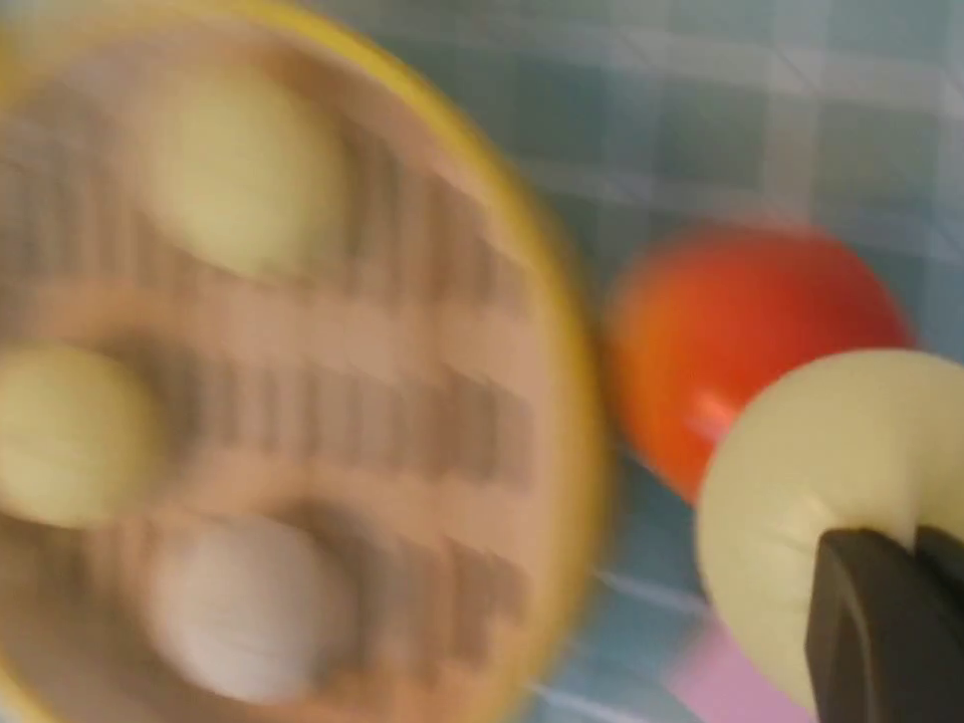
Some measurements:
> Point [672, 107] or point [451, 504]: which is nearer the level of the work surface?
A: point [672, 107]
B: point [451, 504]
A: point [672, 107]
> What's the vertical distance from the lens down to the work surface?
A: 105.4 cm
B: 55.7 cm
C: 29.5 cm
C: 29.5 cm
